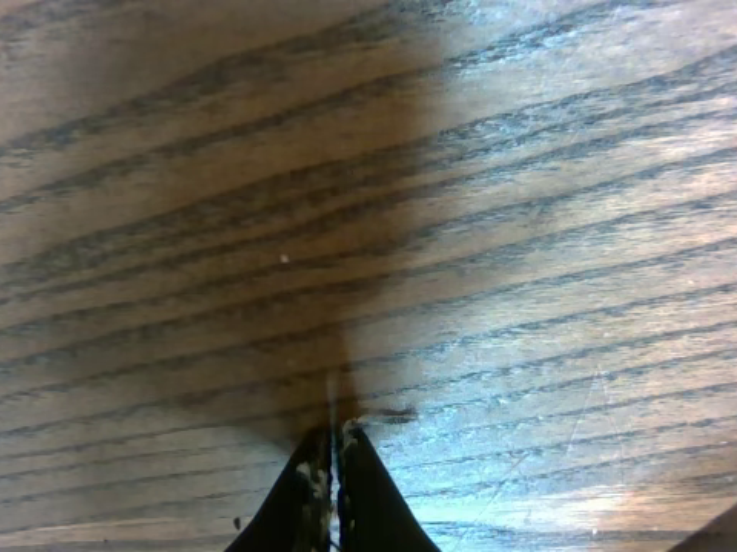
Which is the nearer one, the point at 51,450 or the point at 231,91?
the point at 231,91

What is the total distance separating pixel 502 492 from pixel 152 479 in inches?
2.78

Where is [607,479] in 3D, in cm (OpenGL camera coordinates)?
(4.7, -4.0, -10.1)

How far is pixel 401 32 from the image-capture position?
0.229 feet

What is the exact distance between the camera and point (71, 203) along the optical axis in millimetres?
77

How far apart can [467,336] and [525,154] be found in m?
0.032

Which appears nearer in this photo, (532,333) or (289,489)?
(289,489)

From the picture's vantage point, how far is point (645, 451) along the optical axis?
0.098m

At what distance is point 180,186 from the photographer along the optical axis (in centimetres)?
7.6

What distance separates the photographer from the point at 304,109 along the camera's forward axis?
7.3 cm

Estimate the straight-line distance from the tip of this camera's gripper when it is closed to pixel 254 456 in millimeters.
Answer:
16

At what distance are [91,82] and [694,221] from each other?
9.5 cm

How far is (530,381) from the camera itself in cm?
9.2

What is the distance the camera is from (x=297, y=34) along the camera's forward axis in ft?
0.227

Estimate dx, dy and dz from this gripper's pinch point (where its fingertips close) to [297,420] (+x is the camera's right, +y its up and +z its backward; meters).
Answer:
(-0.007, 0.007, 0.002)

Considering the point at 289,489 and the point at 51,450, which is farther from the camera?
the point at 51,450

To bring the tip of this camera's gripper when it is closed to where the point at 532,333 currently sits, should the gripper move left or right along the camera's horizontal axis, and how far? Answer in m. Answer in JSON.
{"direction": "right", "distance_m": 0.035}

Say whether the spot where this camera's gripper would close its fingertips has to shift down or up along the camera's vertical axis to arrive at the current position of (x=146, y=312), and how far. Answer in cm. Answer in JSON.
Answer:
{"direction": "up", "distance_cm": 2.8}

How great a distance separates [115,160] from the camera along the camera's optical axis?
0.075m

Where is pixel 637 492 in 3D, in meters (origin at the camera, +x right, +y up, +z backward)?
(0.054, -0.044, -0.102)

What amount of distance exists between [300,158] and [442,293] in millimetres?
32

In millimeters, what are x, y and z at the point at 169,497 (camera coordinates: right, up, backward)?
(-41, -46, -100)

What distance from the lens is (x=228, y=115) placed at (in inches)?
2.87
